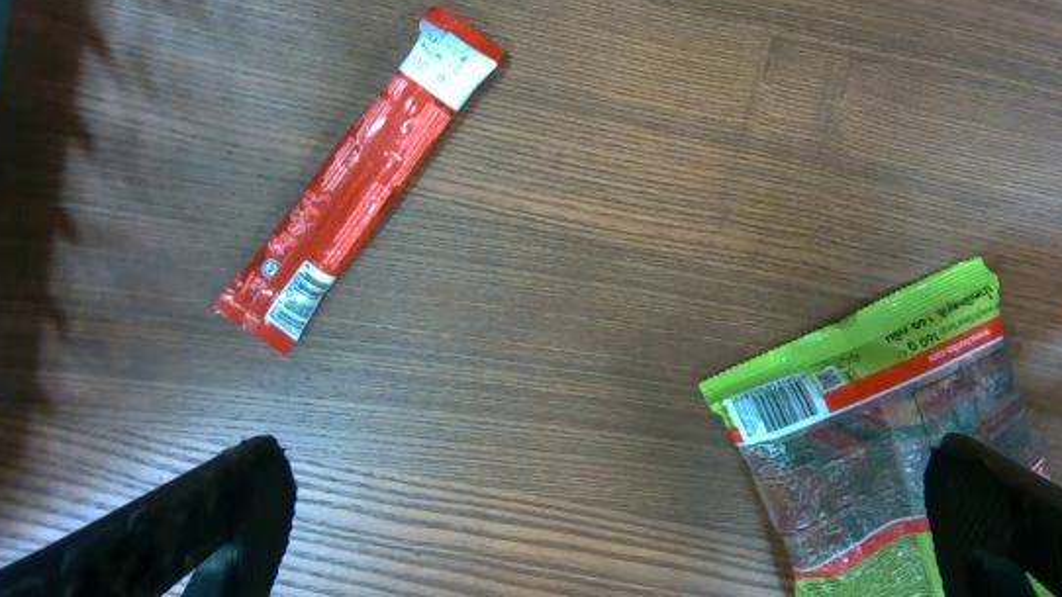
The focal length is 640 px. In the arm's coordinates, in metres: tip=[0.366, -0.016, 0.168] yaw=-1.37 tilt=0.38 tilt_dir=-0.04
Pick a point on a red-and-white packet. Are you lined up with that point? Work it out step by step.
Red-and-white packet: at (269, 302)
Spot straight below the gripper: (570, 288)
Offset right in the image: about -0.121 m
Offset up in the image: about -0.004 m
Image right, in the arm's axes = (cos(yaw), sin(yaw)) = (cos(-1.37), sin(-1.37)) = (0.199, -0.980)
Image up, in the arm's axes = (-sin(yaw), cos(yaw)) = (0.980, 0.199)
Move = offset right * image right + offset up * image up = -0.121 * (0.199, -0.980) + (-0.004) * (0.980, 0.199) = (-0.028, 0.118) m
Target = tip + move = (0.366, -0.016) + (-0.028, 0.118) = (0.338, 0.102) m
Length of the move = sqrt((-0.028)^2 + 0.118^2) = 0.121 m
Lined up (within 0.02 m)? 0.121 >= 0.02, so no
